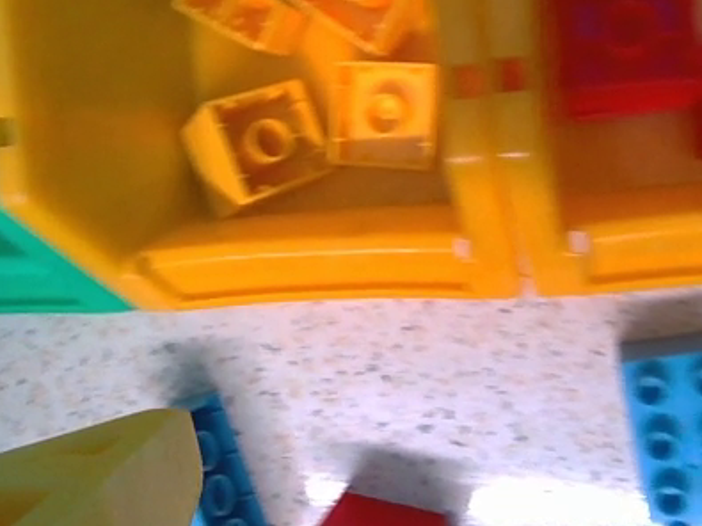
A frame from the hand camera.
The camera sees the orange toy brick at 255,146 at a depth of 20.9 cm.
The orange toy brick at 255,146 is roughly 4.0 cm across.
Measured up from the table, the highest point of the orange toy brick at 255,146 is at 3.4 cm.
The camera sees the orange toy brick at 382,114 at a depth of 21.4 cm.
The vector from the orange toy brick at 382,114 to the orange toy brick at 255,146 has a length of 4.0 cm.
